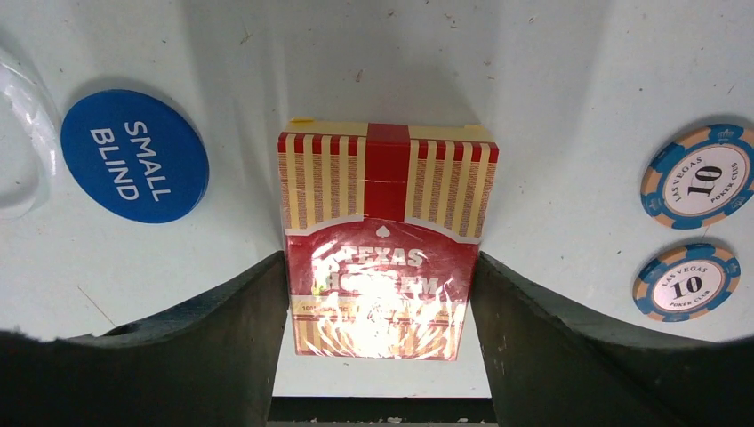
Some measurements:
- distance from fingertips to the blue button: 3.7 inches
